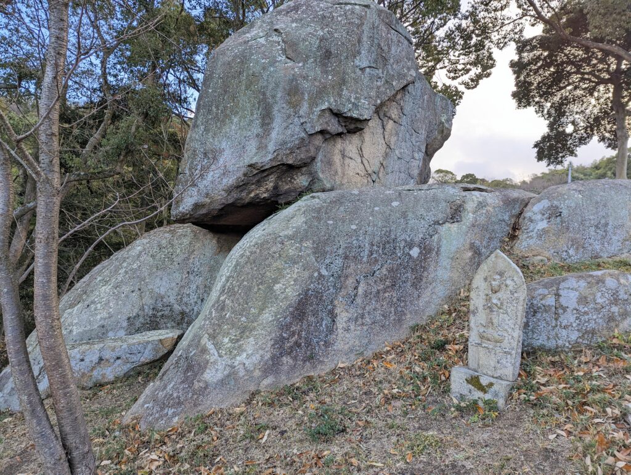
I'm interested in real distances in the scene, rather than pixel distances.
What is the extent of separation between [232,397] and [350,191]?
415cm

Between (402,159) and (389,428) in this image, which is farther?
(402,159)

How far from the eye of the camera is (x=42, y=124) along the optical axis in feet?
13.4

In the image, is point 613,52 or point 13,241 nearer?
point 13,241

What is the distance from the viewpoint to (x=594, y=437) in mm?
3539

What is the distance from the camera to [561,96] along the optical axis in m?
18.2

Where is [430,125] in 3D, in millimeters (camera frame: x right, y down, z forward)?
(3569, -3464, 11734)

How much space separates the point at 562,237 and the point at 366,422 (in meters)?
5.07

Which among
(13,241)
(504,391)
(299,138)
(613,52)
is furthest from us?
(613,52)

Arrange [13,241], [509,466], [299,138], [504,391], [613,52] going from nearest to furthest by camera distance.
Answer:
[509,466] < [504,391] < [299,138] < [13,241] < [613,52]

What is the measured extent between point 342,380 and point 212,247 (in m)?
4.99

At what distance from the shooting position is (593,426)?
3666 mm

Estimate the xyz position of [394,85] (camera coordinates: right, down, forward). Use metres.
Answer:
(1.90, -3.69, 9.16)

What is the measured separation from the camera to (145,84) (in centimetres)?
1132

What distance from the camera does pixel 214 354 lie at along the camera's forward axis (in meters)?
5.68

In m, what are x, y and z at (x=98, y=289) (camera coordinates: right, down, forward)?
(-4.89, 1.17, 8.53)

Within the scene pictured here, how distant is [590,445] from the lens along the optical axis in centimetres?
347

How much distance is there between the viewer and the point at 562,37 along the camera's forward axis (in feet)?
51.3

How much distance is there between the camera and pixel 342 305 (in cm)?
604

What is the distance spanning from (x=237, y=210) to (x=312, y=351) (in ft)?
12.5

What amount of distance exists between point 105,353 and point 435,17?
1609 centimetres

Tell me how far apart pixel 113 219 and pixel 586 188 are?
12.2 meters

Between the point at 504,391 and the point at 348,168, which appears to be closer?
the point at 504,391
